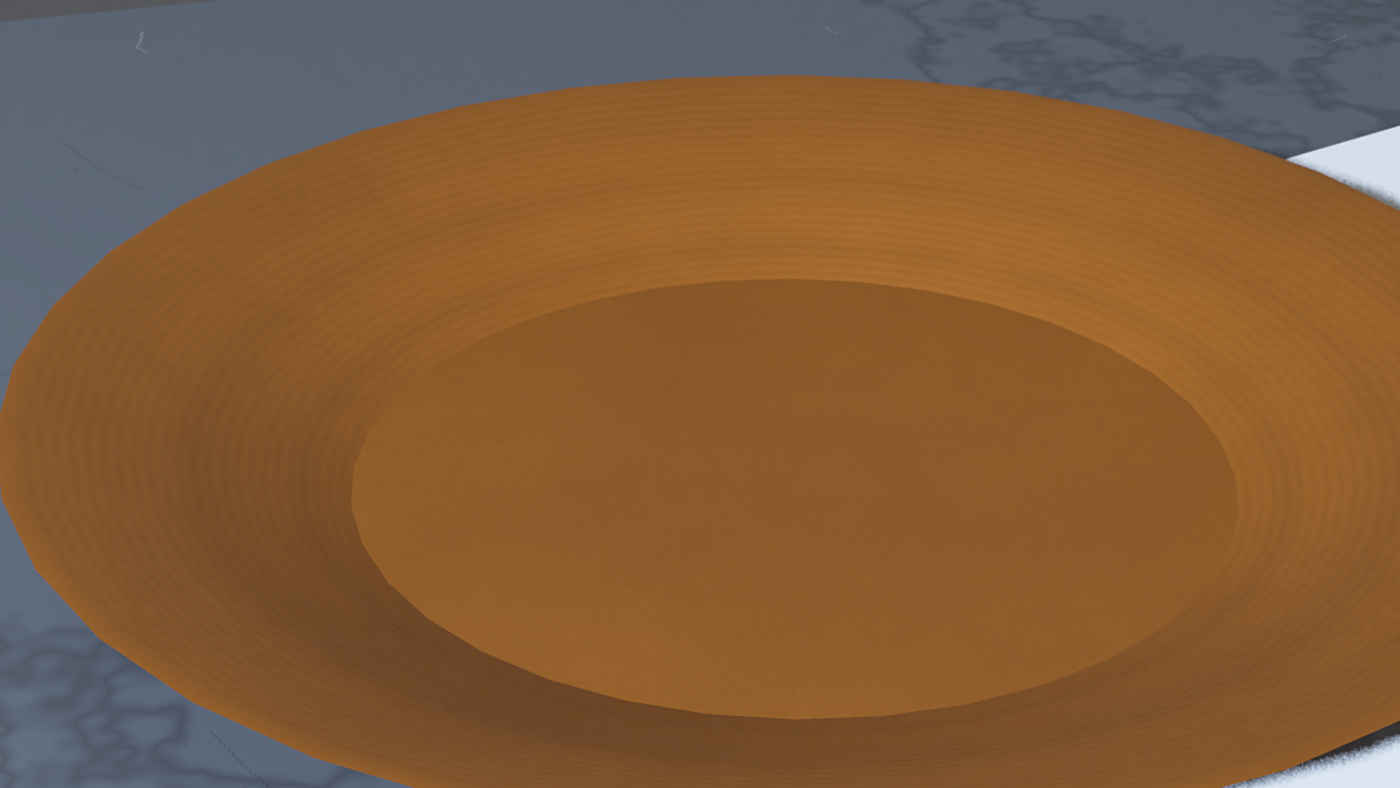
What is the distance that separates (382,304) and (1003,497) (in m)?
0.098

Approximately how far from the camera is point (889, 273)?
46.8cm

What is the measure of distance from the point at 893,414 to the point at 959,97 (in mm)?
81

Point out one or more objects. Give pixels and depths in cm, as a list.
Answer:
- plate [743,445]: 42.3 cm

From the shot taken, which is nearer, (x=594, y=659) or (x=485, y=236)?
(x=594, y=659)

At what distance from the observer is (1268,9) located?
1.902 ft

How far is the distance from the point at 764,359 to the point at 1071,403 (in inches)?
1.75

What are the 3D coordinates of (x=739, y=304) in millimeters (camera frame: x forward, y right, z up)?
(461, 6, 13)

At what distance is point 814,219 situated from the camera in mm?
476

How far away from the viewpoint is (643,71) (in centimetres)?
55.3

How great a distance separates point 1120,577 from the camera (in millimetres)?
393

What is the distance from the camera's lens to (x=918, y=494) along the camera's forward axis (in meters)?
0.411

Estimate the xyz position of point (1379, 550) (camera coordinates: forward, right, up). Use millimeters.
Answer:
(384, 84, -19)

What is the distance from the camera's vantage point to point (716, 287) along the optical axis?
466mm

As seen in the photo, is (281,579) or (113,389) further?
(113,389)

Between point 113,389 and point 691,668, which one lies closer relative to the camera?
point 691,668

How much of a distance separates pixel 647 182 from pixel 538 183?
0.67 inches

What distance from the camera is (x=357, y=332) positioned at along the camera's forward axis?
1.456 ft
